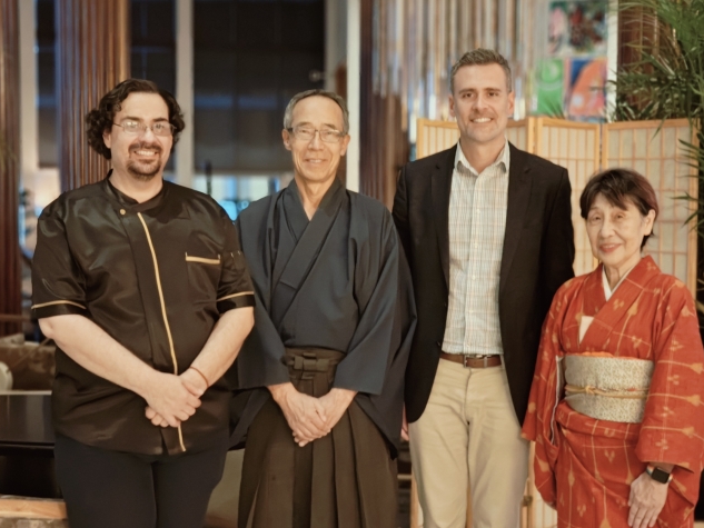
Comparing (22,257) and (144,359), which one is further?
(22,257)

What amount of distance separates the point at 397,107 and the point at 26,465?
4631mm

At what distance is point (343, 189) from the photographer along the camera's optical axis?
6.46ft

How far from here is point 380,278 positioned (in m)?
1.91

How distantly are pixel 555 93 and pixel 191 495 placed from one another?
5.64m

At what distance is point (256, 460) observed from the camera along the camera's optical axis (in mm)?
1863

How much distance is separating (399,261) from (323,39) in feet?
30.9

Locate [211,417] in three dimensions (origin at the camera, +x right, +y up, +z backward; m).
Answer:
(-0.29, -0.32, -1.69)

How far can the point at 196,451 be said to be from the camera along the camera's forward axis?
5.47 feet

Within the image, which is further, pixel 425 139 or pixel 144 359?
pixel 425 139

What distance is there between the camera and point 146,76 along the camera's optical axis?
34.2ft

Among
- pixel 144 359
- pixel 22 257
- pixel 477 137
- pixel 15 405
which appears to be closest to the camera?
pixel 144 359

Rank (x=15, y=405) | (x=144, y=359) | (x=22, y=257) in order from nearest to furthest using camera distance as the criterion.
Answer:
(x=144, y=359) → (x=15, y=405) → (x=22, y=257)

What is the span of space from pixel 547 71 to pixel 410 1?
162 centimetres

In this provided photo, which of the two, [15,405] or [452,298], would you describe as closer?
[452,298]

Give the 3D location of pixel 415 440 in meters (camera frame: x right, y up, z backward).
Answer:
(0.17, -0.46, -2.13)

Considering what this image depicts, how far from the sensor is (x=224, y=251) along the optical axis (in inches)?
67.6

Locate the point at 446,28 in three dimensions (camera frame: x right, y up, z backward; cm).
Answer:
(65, 162, -563)

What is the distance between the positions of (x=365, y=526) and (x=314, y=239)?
668 mm

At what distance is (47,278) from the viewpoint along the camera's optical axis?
158 cm

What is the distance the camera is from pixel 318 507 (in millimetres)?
1845

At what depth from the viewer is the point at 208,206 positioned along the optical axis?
173 centimetres

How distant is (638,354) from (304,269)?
2.53 ft
